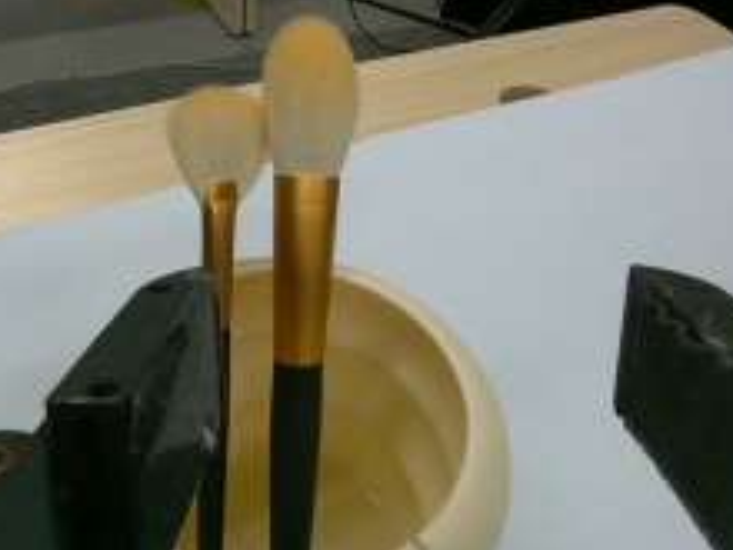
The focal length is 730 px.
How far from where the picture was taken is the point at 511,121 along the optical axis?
42.5 cm

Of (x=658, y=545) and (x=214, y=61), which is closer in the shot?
(x=658, y=545)

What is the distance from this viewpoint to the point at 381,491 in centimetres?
22.4

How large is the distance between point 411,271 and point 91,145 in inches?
7.66

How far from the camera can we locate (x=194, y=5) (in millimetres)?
1810

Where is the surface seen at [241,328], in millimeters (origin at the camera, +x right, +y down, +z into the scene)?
(-34, 14, 196)

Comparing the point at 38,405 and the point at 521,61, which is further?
the point at 521,61

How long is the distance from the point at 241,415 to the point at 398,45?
1.630m

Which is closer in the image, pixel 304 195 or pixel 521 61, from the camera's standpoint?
pixel 304 195

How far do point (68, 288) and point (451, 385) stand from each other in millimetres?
188

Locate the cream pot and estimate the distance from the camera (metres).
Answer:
(368, 481), 0.226 metres

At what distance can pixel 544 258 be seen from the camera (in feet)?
1.142

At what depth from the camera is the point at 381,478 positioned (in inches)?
8.77

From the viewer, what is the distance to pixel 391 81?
477 millimetres

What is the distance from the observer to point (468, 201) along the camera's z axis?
0.368m

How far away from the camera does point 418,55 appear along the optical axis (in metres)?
0.506

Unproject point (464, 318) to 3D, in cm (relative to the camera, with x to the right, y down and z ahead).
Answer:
(4.3, 1.9, 31.4)
